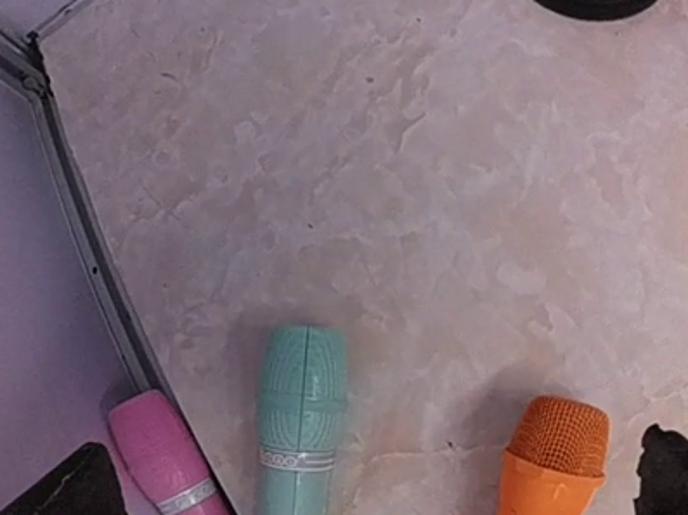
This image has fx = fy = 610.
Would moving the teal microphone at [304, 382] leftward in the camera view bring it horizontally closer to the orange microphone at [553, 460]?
No

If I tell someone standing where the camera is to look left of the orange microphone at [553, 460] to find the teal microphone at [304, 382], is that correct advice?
Yes

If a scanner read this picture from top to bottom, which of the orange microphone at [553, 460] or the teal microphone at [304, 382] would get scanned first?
The teal microphone

